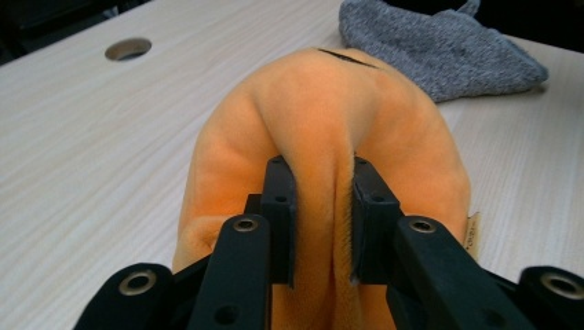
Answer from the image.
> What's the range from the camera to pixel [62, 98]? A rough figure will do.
27 cm or so.
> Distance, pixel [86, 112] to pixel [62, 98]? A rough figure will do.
About 4 cm, straight-line.
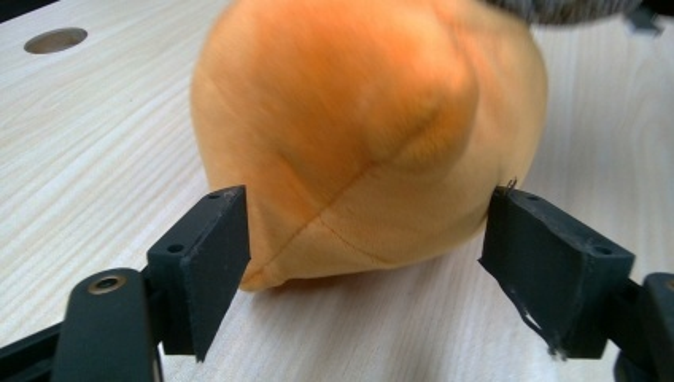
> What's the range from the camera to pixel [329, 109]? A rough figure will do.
8 cm or so.
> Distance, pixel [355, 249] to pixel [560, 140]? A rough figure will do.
About 16 cm, straight-line.
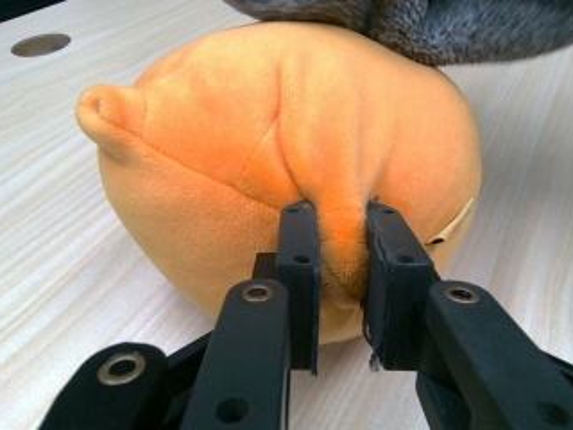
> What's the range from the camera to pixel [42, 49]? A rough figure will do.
36 cm or so.
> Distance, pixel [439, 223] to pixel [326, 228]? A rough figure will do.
About 4 cm, straight-line.
